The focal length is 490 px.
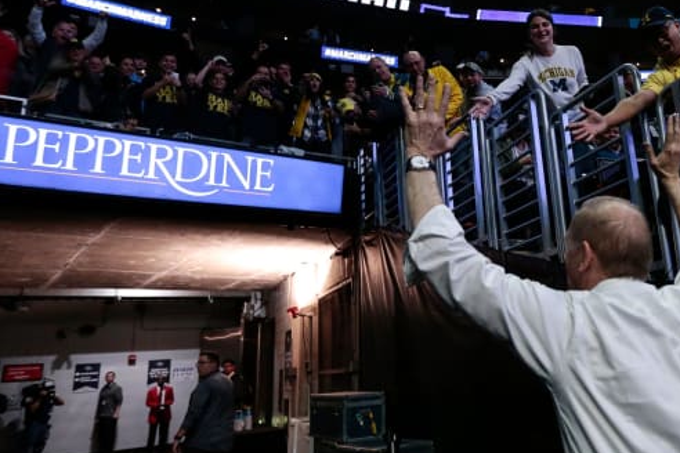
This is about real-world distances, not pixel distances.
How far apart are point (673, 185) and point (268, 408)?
8107mm

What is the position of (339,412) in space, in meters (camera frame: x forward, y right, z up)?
(4.36, 0.00, -1.67)

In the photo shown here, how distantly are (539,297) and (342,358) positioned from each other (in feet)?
16.2

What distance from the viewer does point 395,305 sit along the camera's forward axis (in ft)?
14.4

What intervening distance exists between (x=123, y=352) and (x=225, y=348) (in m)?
2.46

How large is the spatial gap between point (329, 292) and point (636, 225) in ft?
16.9

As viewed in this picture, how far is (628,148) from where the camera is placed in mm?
2706

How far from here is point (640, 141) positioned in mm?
2924

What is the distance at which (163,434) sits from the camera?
12291 mm

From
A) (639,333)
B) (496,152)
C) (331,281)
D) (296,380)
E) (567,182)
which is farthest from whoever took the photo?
(296,380)

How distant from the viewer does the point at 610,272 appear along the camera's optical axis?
1.14 m

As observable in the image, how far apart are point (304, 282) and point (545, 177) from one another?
4.60m

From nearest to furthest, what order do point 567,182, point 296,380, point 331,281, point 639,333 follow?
1. point 639,333
2. point 567,182
3. point 331,281
4. point 296,380

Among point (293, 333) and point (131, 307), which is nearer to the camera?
point (293, 333)

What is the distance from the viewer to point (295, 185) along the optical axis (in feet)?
15.8

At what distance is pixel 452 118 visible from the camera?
4624mm

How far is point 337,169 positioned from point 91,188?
7.18 feet

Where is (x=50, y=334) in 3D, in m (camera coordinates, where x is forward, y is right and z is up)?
(12.00, -6.85, -2.59)

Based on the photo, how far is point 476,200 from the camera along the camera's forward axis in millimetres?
3837

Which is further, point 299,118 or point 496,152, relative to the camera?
point 299,118

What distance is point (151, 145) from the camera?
4.39 metres

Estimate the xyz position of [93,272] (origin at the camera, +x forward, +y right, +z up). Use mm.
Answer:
(7566, -3682, -700)

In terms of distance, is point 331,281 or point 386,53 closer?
point 331,281
